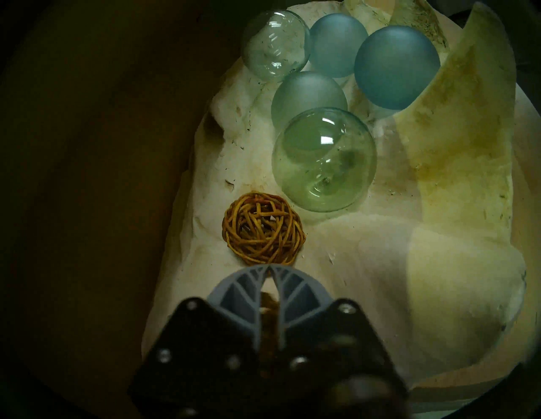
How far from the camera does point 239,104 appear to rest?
0.29 m

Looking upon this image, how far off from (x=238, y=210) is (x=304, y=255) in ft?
0.27

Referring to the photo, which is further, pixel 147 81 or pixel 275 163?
pixel 147 81

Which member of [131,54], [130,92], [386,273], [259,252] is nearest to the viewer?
[386,273]

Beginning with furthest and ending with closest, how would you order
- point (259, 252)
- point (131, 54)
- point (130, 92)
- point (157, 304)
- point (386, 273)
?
point (130, 92) > point (131, 54) > point (157, 304) > point (259, 252) > point (386, 273)

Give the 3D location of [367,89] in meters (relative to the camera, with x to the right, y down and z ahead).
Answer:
(0.102, -0.127, 0.198)

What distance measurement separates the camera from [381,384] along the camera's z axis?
0.04 meters

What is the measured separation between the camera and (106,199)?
23.7 centimetres

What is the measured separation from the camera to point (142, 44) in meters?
0.24

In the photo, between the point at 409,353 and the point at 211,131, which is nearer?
the point at 409,353

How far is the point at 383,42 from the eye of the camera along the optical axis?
158 millimetres

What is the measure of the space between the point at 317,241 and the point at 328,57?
25.5cm

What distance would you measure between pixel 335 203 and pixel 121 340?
30.1cm

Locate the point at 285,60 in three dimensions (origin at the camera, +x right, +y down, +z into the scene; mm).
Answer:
(22, -209, 264)

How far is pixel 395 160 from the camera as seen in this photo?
192 millimetres

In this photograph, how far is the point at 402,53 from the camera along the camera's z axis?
0.15 m

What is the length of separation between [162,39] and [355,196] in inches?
16.31

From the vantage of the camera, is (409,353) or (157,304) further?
(157,304)

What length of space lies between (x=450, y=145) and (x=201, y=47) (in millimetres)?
478

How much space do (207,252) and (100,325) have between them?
0.16m

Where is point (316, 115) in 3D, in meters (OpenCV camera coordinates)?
(0.042, -0.085, 0.177)

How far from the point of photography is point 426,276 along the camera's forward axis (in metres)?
0.08

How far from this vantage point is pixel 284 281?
3.90 inches
